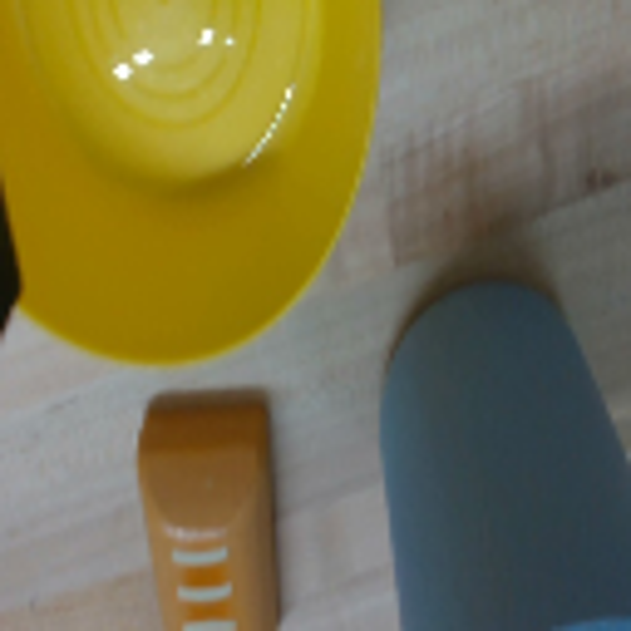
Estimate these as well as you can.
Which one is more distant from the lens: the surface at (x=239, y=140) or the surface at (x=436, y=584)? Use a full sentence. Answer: Depth comparison of the surface at (x=239, y=140) and the surface at (x=436, y=584): the farther is the surface at (x=239, y=140).
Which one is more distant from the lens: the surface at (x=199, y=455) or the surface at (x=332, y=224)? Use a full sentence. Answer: Depth comparison of the surface at (x=199, y=455) and the surface at (x=332, y=224): the farther is the surface at (x=199, y=455).
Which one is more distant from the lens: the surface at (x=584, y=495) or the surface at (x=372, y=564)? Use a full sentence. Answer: Depth comparison of the surface at (x=584, y=495) and the surface at (x=372, y=564): the farther is the surface at (x=372, y=564).
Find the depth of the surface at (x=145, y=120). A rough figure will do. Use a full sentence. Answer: The camera is separated from the surface at (x=145, y=120) by 18 cm.
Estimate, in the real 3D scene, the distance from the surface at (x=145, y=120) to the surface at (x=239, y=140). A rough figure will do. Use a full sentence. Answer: The estimated distance from the surface at (x=239, y=140) to the surface at (x=145, y=120) is 3 cm.
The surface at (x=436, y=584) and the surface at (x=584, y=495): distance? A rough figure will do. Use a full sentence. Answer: From the surface at (x=436, y=584) to the surface at (x=584, y=495) it is 4 cm.
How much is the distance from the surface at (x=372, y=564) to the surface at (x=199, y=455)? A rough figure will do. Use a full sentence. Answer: Taking depth into account, the surface at (x=372, y=564) and the surface at (x=199, y=455) are 9 cm apart.
